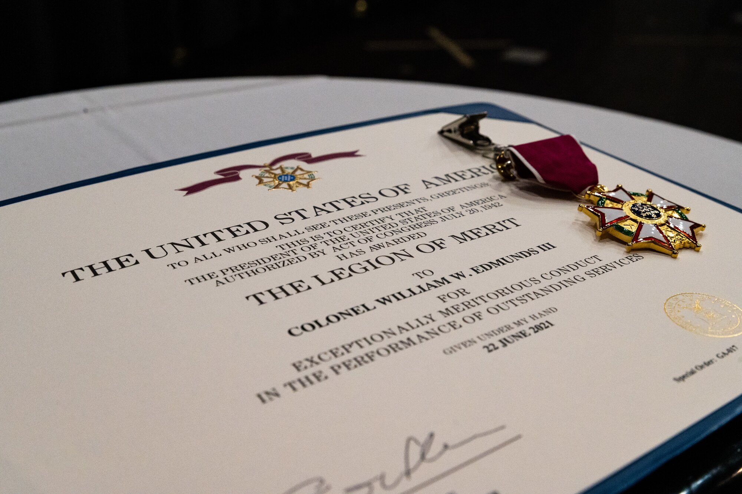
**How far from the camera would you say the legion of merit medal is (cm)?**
38.5

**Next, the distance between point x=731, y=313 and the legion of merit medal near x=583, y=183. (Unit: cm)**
8.3

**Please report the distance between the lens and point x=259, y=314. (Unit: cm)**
32.0

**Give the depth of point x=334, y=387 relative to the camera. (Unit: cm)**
29.8

